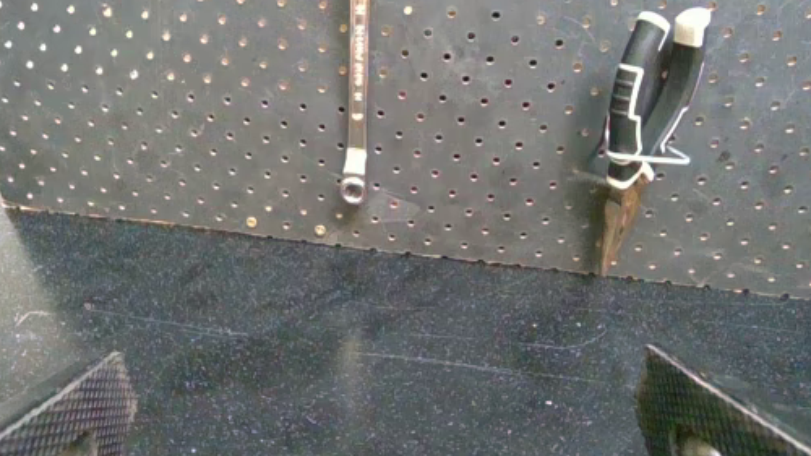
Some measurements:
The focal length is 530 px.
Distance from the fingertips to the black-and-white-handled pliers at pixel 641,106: 26 cm.
